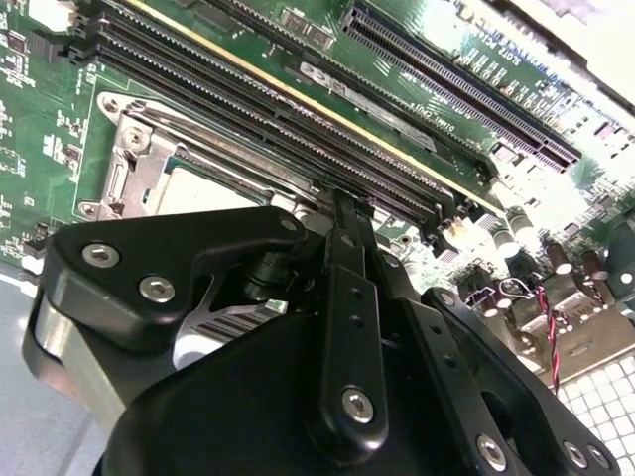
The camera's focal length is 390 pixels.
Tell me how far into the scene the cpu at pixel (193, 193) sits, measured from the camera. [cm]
approximately 15.3 cm

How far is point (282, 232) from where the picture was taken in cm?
approximately 10.7 cm

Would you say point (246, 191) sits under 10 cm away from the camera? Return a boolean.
false

